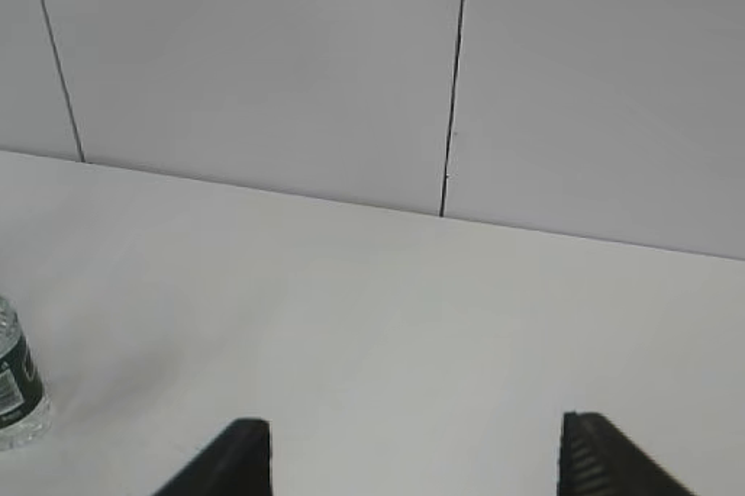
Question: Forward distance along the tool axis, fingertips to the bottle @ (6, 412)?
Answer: 30.0 cm

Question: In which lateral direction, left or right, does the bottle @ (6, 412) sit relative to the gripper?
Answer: left

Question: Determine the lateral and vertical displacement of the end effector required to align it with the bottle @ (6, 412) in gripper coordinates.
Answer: 25.8 cm to the left, then 16.9 cm down

